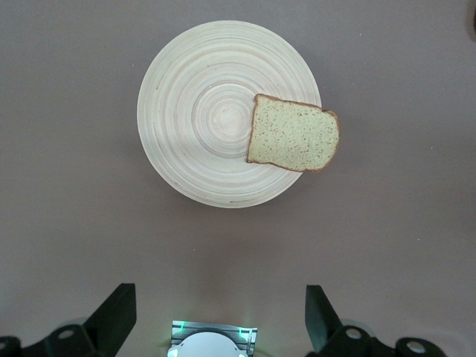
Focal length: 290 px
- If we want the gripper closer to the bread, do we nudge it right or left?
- right
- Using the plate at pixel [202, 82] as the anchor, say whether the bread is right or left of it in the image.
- right
